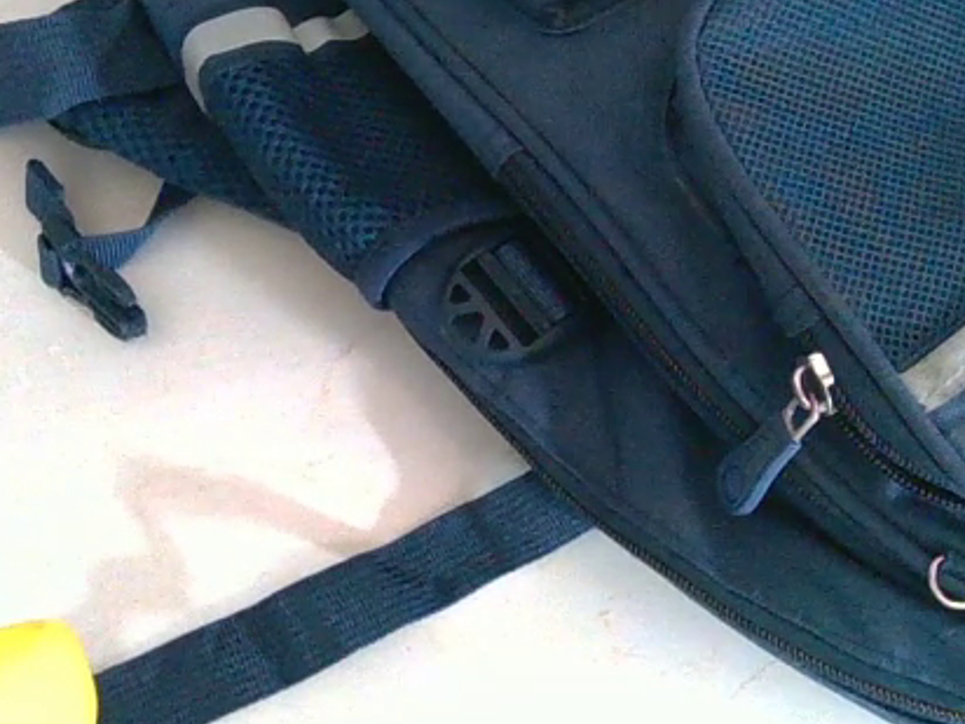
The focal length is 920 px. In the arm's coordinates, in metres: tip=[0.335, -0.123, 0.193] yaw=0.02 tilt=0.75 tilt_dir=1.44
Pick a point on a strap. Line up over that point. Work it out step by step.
Strap: pixel (286, 638)
Spot straight below the gripper: (466, 630)
Offset right in the image ≈ -0.050 m
Offset up in the image ≈ -0.001 m
Image right, in the arm's axes = (cos(yaw), sin(yaw)) = (cos(0.02), sin(0.02)) = (1.000, 0.020)
Image up, in the arm's axes = (-sin(yaw), cos(yaw)) = (-0.020, 1.000)
Move = offset right × image right + offset up × image up = -0.050 × (1.000, 0.020) + (-0.001) × (-0.020, 1.000) = (-0.050, -0.002) m
Target = tip + move = (0.335, -0.123) + (-0.050, -0.002) = (0.285, -0.125) m
Distance to move = √((-0.050)² + (-0.002)²) = 0.050 m
Lined up before moving (within 0.02 m)? 0.050 ≥ 0.02, so no
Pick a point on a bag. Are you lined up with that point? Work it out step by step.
Bag: pixel (797, 134)
Spot straight below the gripper: (466, 630)
Offset right in the image ≈ 0.066 m
Offset up in the image ≈ 0.104 m
Image right, in the arm's axes = (cos(yaw), sin(yaw)) = (cos(0.02), sin(0.02)) = (1.000, 0.020)
Image up, in the arm's axes = (-sin(yaw), cos(yaw)) = (-0.020, 1.000)
Move = offset right × image right + offset up × image up = 0.066 × (1.000, 0.020) + 0.104 × (-0.020, 1.000) = (0.064, 0.105) m
Target = tip + move = (0.335, -0.123) + (0.064, 0.105) = (0.399, -0.018) m
Distance to move = √(0.064² + 0.105²) = 0.123 m
Lined up (within 0.02 m)? 0.123 ≥ 0.02, so no
